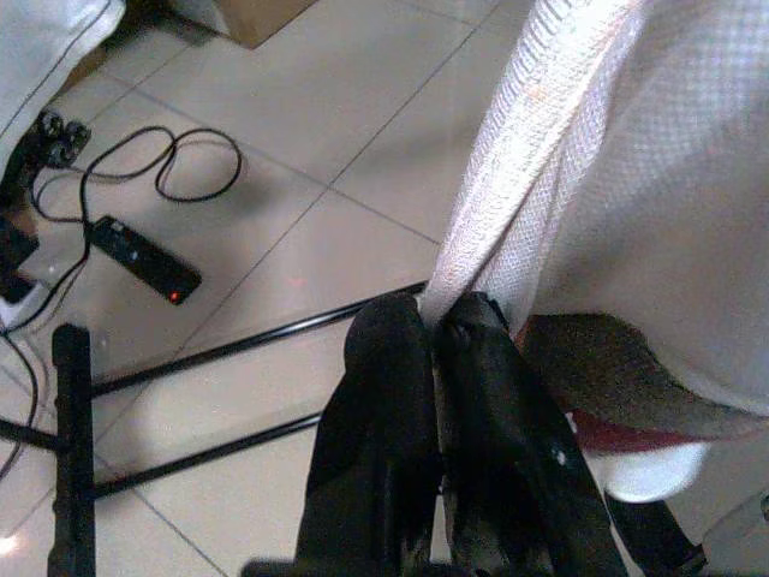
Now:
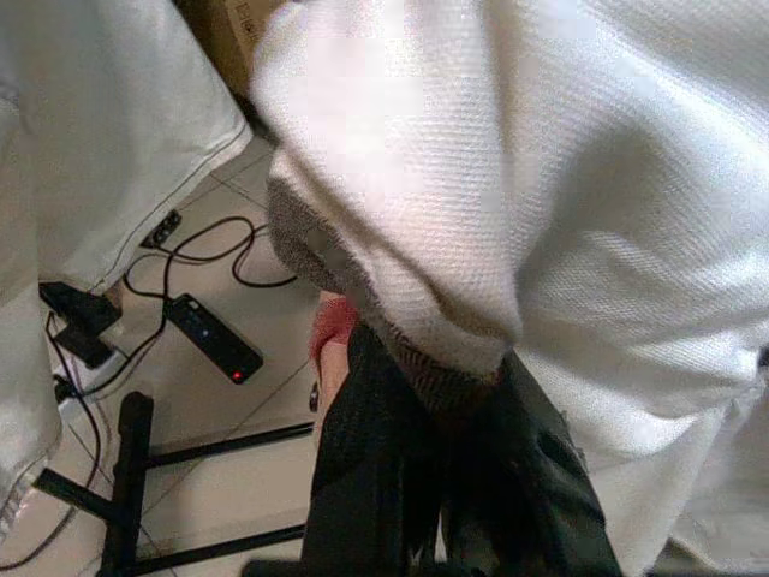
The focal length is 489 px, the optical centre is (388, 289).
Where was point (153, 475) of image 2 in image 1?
[100, 403]
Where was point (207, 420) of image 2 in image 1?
[149, 344]
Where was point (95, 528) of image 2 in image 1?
[45, 460]
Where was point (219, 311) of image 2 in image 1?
[147, 232]
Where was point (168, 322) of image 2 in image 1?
[93, 248]
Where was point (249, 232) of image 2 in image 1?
[170, 142]
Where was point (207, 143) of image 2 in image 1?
[66, 19]
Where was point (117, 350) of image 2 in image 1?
[38, 282]
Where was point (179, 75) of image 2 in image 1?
out of view
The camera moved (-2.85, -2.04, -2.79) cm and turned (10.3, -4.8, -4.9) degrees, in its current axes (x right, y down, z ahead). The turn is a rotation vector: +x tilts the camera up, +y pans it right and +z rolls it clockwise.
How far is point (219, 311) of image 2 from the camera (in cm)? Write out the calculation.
Same point in image 1: (147, 232)
Lens distortion: small
Corrected for the turn = (147, 232) rotated by (-10.3, 4.8, 4.9) degrees = (199, 303)
Parallax in x = 199 - 219 = -20 px
Pixels from centre = 199 - 388 = -189 px
Depth = (focal length * move right - pixels from centre * move ahead) / parallax = (489 * (-2.85) - (-189) * (-2.79)) / (-20) = (-1393.65 - 527.31) / (-20) = -1920.96 / (-20) = 96.0 cm
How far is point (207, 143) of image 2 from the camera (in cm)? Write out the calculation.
Same point in image 1: (66, 19)
Lens distortion: small
Corrected for the turn = (66, 19) rotated by (-10.3, 4.8, 4.9) degrees = (161, 113)
Parallax in x = 161 - 207 = -46 px
Pixels from centre = 161 - 388 = -227 px
Depth = (focal length * move right - pixels from centre * move ahead) / parallax = (489 * (-2.85) - (-227) * (-2.79)) / (-46) = (-1393.65 - 633.33) / (-46) = -2026.98 / (-46) = 44.1 cm
